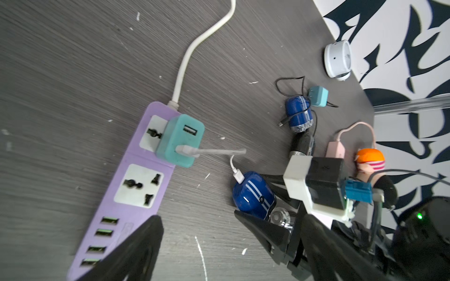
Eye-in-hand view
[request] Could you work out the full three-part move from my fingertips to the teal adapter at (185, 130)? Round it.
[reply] left by 4 centimeters / up by 3 centimeters / forward by 6 centimeters
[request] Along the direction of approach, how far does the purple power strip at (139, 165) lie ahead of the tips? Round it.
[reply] 6 centimeters
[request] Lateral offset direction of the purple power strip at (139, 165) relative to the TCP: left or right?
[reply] left
